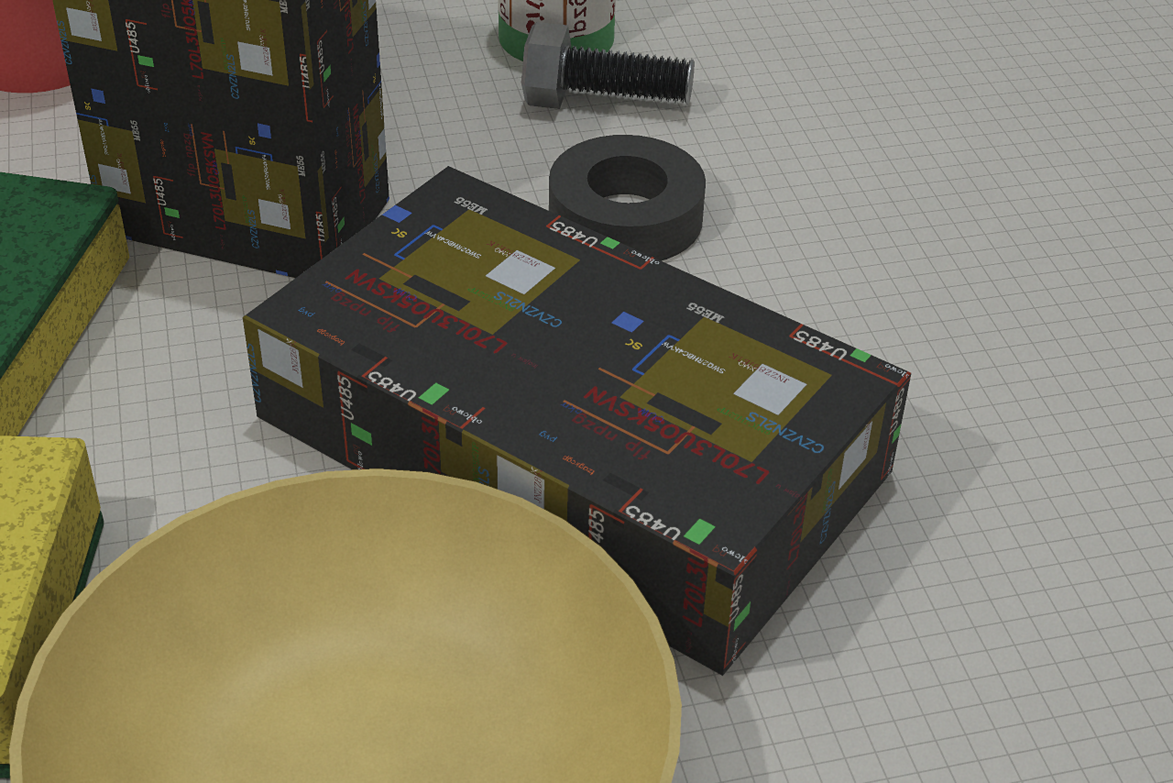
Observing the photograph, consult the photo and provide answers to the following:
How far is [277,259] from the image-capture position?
0.664 m

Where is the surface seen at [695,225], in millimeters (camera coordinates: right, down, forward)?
(43, -66, 685)

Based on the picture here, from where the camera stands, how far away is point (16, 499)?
20.69 inches

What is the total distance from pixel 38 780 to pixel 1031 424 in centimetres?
35.3

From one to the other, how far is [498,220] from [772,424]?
0.137m

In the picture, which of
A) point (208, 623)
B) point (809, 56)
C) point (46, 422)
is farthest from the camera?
point (809, 56)

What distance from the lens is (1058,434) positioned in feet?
2.012

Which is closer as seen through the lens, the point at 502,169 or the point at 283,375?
the point at 283,375

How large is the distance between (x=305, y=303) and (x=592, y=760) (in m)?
0.190

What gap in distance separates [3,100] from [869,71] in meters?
0.384

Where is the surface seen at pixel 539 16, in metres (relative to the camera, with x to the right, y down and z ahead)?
(-0.021, -0.165, 0.768)

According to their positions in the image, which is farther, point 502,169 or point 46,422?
point 502,169

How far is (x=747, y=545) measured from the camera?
507 mm

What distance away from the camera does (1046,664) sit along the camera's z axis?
0.537 m

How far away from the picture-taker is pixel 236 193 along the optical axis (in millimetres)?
649

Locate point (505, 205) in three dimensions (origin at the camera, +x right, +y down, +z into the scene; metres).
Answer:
(-0.029, -0.067, 0.627)

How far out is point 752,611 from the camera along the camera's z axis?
0.528 metres

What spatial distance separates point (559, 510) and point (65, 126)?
1.098 ft

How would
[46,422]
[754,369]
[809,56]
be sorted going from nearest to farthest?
[754,369], [46,422], [809,56]

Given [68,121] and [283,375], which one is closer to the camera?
[283,375]

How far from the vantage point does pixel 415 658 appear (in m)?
0.528

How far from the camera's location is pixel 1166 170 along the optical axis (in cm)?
73.5

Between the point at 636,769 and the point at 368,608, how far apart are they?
0.108 m
